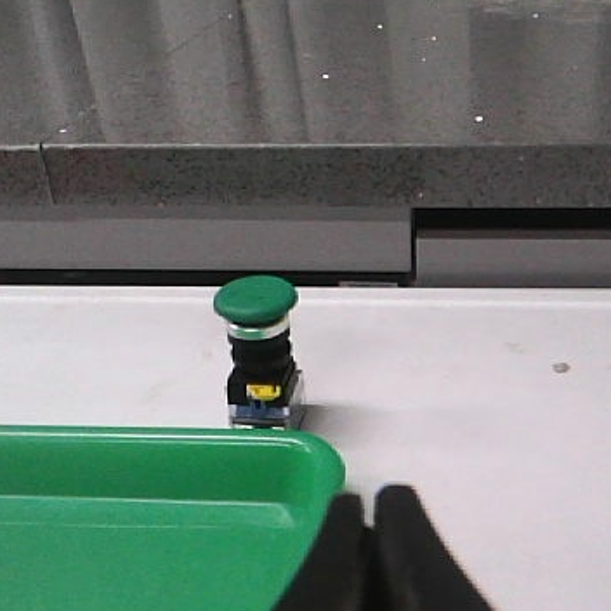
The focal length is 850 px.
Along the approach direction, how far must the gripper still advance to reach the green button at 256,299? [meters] 0.265 meters more.
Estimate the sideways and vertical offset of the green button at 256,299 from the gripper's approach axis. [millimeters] Move 54 millimeters to the left and 54 millimeters down.
